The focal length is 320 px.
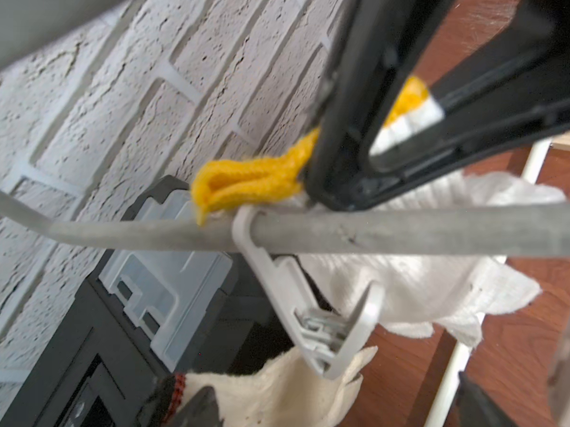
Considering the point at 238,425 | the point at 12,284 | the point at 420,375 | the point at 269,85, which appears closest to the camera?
the point at 238,425

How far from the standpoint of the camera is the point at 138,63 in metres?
0.321

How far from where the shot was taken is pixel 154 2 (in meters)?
0.311

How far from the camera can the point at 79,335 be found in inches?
12.57

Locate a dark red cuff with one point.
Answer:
(175, 398)

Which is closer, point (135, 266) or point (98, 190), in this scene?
point (135, 266)

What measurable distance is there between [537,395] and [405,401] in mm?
117

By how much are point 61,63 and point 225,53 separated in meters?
0.145

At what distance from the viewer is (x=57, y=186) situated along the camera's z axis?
12.63 inches

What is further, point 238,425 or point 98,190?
point 98,190

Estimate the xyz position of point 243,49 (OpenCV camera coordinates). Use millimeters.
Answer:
(-43, -173, 375)

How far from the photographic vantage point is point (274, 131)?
0.441m

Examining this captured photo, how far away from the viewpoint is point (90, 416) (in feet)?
0.916

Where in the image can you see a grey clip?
[322,315]

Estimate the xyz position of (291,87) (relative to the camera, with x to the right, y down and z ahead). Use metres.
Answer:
(0.012, -0.157, 0.432)

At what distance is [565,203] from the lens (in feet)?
0.167

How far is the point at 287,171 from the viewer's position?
0.079 metres

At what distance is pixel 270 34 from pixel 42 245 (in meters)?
0.304

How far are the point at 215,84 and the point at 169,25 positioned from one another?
65 mm
